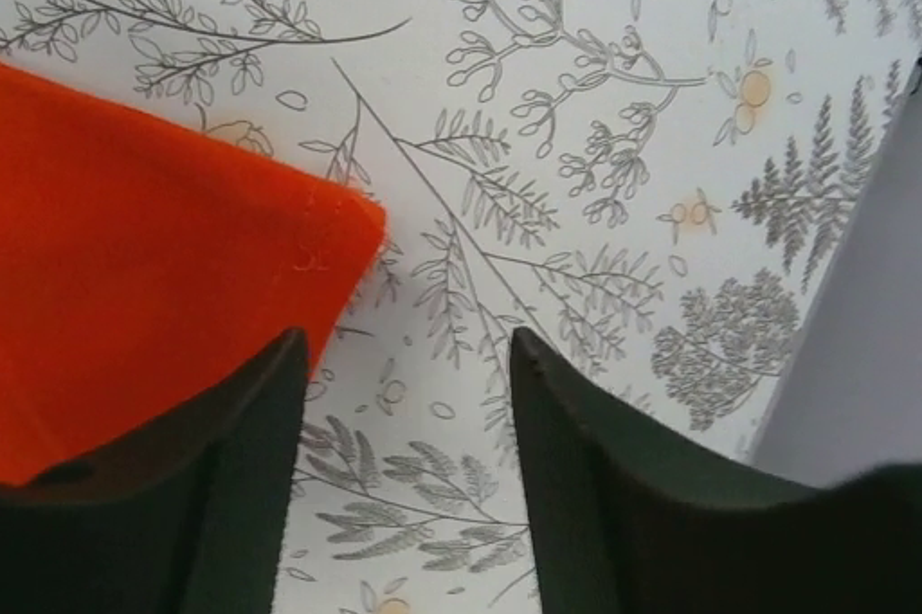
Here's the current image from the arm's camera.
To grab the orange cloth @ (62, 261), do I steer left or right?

To center on the orange cloth @ (62, 261), the arm must translate left.

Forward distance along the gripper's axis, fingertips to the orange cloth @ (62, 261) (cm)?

The axial distance from the jaws to the orange cloth @ (62, 261) is 1.0 cm.

